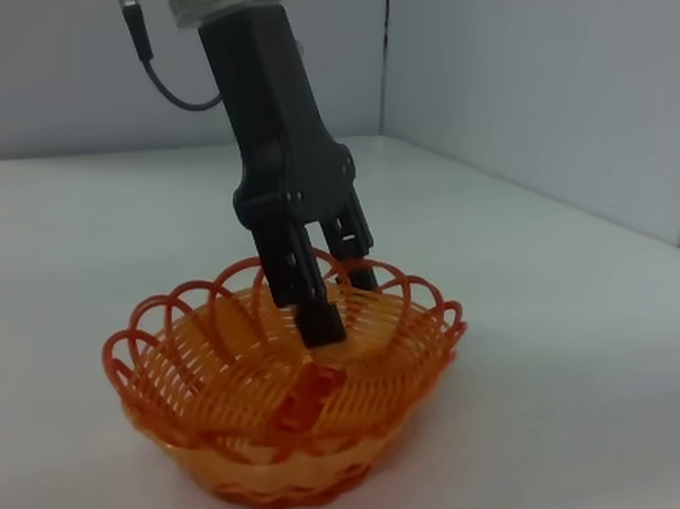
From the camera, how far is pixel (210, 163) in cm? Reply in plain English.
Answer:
Pixel (210, 163) sits about 82.6 centimeters away.
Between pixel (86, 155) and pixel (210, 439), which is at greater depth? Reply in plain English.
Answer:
Pixel (86, 155) lies farther out.
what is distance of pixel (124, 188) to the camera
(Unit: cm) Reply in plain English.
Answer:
73.5 centimeters or so.
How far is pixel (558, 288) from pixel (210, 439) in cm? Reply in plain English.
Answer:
roughly 30.4 centimeters
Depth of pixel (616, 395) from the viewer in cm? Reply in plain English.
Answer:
42.2 centimeters or so.
